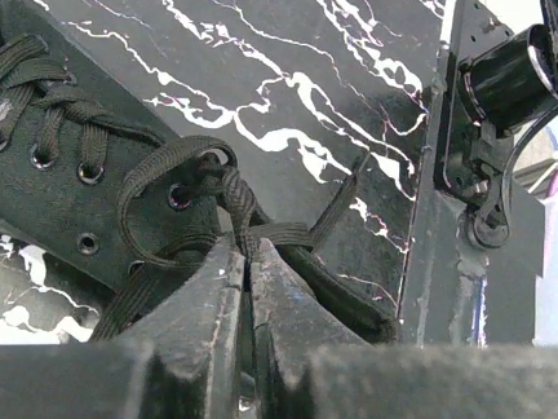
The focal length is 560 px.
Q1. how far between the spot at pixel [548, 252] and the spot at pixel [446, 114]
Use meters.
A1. 0.135 meters

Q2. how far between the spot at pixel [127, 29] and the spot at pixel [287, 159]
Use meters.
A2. 0.110 meters

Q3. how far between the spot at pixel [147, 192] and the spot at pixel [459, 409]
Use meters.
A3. 0.170 meters

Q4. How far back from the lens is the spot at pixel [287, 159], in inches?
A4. 12.3 inches

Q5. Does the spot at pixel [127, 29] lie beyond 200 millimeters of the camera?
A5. Yep

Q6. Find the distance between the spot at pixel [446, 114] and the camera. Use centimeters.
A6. 40.7 centimeters

